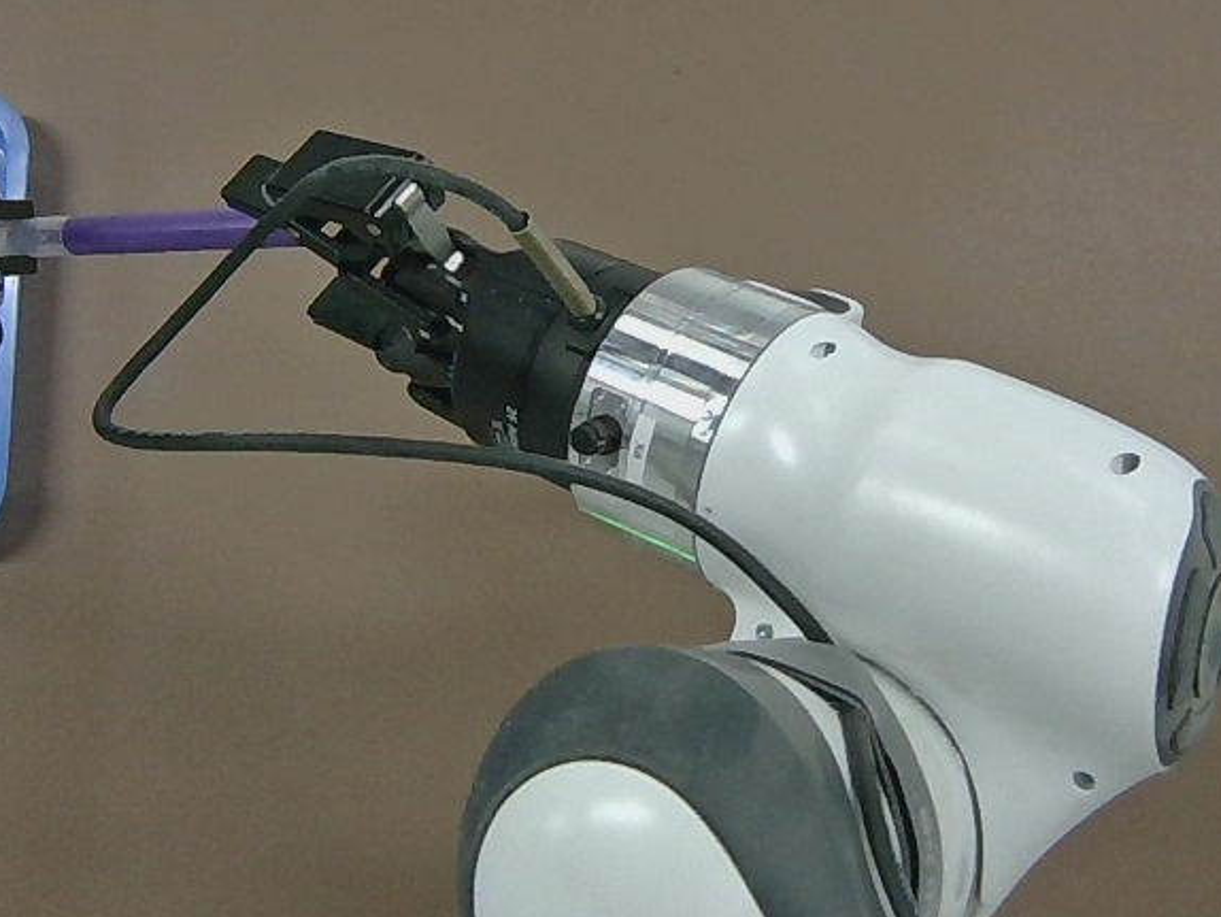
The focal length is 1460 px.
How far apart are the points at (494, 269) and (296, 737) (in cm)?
48.7
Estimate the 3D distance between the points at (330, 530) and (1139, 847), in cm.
50.6
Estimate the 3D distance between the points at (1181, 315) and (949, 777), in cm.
58.4
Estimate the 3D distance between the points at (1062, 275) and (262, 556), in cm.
50.9
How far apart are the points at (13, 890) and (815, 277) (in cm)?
58.1
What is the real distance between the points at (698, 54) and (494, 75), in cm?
12.8
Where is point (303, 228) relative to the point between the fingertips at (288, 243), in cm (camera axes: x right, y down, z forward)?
2.1, -0.1, -6.2
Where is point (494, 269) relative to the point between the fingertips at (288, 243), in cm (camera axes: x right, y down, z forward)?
9.0, 1.4, -9.2
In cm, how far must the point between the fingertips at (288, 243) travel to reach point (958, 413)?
28.6
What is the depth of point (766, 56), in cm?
91.1
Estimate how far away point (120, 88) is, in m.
0.896
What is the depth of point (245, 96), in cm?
89.8
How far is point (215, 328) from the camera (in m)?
0.881
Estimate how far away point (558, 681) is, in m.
0.343
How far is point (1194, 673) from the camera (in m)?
0.356
